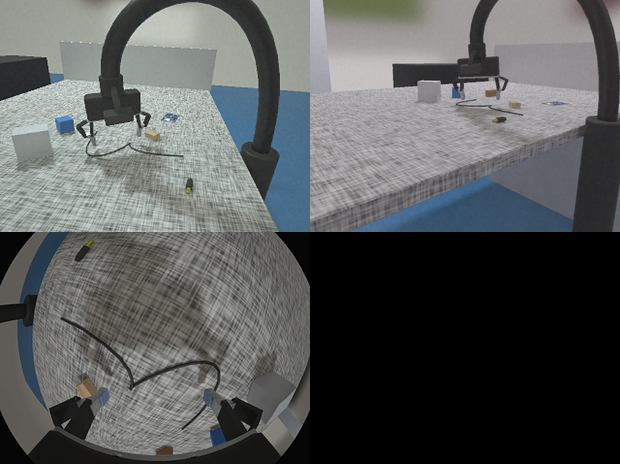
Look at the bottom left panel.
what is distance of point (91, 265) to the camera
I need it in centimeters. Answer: Around 9.2 cm.
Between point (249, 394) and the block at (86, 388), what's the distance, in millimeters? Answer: Around 265 mm, point to point.
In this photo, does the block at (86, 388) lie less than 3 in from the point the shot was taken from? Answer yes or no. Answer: No.
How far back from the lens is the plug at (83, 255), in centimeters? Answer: 8.3 cm, roughly.
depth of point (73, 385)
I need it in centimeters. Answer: Roughly 14.5 cm.
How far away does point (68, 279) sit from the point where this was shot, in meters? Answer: Close to 0.097 m.
